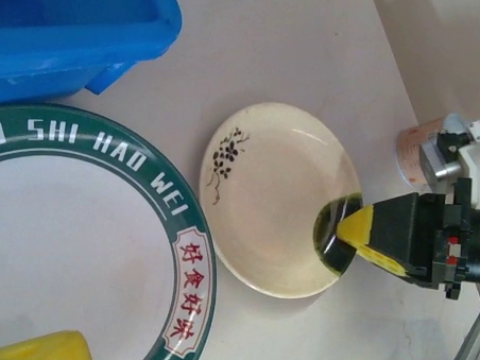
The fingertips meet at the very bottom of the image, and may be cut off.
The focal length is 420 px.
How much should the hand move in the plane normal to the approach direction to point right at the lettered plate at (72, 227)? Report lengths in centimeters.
left by 11.6cm, then down by 4.3cm
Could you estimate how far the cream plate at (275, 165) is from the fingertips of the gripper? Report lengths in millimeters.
263mm
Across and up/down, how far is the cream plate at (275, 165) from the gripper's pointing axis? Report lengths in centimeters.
left by 0.7cm, then down by 5.6cm
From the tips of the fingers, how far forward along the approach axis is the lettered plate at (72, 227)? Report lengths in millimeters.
128mm
